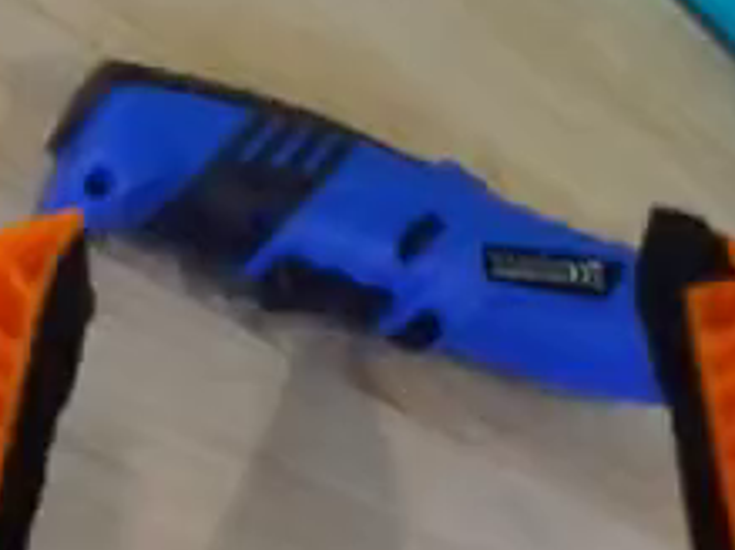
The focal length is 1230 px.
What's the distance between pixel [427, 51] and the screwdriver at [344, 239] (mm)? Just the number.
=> 103
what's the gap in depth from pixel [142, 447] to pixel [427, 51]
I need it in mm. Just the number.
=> 72
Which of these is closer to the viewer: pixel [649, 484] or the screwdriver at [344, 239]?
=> screwdriver at [344, 239]
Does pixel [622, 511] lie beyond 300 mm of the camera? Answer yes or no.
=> yes
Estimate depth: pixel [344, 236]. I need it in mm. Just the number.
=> 288
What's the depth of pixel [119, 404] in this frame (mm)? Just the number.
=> 295
